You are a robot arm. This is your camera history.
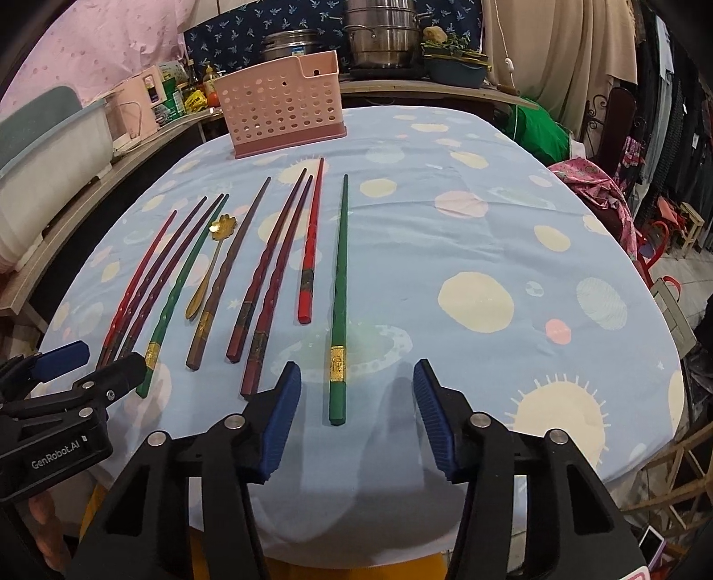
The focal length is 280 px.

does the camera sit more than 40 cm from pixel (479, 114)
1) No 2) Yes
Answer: 2
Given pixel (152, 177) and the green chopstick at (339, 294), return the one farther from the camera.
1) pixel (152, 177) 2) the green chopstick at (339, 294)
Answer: 1
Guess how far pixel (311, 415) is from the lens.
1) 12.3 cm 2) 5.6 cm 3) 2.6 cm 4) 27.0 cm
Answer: 1
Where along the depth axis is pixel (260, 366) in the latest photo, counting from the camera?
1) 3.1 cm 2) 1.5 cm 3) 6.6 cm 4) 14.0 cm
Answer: 4
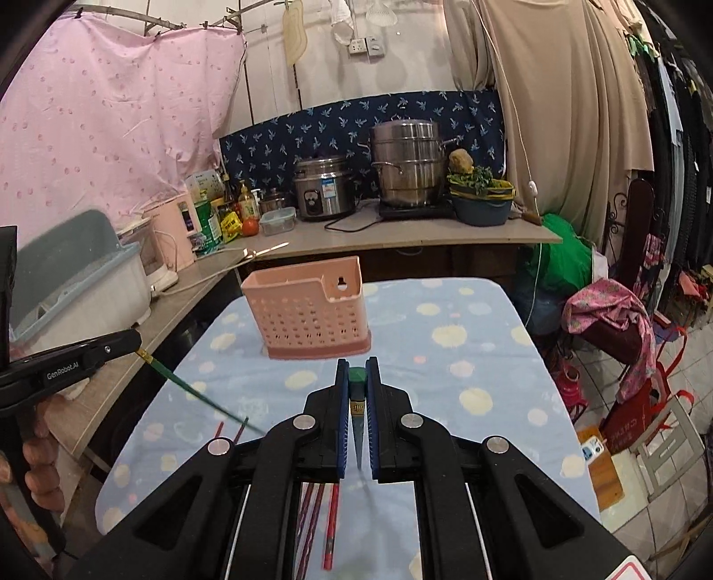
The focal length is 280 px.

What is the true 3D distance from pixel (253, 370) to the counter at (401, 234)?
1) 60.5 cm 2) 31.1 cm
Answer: 1
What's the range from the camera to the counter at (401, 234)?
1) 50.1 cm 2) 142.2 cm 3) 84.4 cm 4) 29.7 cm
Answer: 3
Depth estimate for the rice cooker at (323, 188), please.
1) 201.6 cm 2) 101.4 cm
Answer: 2
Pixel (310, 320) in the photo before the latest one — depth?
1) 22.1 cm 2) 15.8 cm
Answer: 2
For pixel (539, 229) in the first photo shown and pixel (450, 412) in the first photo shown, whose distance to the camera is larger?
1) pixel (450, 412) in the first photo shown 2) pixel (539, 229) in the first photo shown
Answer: 2
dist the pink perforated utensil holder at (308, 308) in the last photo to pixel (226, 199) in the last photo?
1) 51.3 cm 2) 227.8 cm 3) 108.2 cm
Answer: 3
